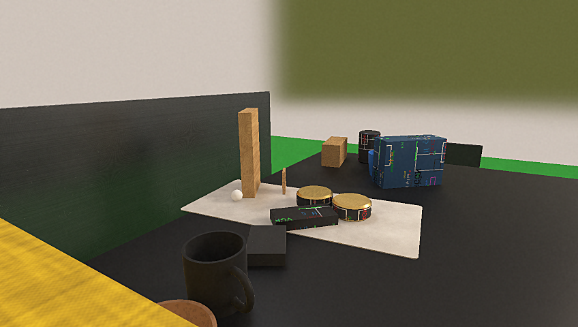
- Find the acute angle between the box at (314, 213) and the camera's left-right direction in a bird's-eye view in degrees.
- 14°.
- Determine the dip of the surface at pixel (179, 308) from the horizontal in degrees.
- 55°.
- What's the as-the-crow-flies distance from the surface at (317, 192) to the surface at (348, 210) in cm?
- 10.1 centimeters.
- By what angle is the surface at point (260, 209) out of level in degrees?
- 0°.
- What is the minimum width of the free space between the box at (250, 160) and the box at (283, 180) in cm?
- 6.8 centimeters.
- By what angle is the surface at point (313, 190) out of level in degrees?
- 0°.
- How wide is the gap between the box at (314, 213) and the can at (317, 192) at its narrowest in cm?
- 0.5 centimeters.
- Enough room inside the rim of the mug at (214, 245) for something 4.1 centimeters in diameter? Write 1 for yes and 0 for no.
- 1
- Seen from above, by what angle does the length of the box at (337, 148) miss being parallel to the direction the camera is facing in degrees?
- 19°.
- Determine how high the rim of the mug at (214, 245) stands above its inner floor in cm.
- 7.8 centimeters.
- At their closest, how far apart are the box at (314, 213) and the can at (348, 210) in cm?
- 0.5 centimeters.
